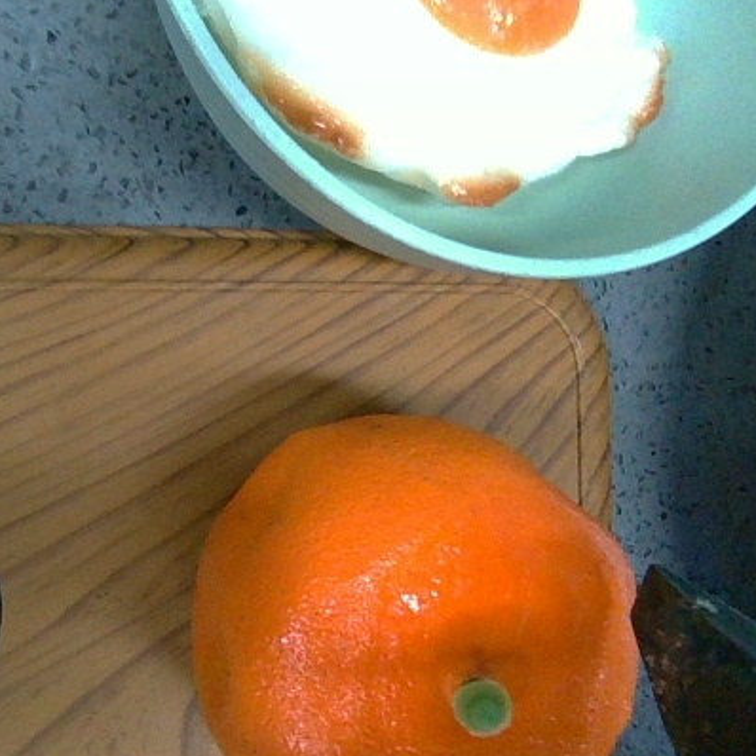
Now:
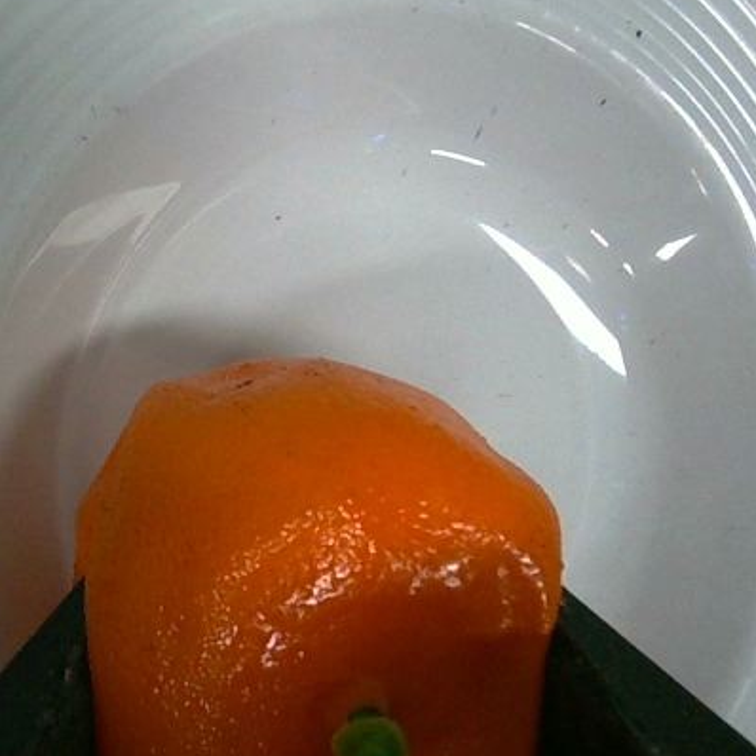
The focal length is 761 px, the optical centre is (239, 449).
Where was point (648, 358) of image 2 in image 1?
out of view
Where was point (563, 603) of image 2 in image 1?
on the gripper
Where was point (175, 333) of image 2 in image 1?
out of view
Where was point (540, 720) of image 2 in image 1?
on the gripper
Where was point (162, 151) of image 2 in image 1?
out of view
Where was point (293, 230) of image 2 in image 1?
out of view
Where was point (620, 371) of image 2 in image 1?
out of view
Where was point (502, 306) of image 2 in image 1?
out of view
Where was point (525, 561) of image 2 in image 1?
moved
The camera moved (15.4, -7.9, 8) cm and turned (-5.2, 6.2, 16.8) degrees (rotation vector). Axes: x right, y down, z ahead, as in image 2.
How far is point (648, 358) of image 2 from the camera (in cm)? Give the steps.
Same point in image 1: out of view, so can't triangulate
Depth ≈ 15.5 cm
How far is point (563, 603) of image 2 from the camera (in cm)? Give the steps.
Same point in image 1: it moves with the camera, so can't triangulate
Depth ≈ 8.8 cm
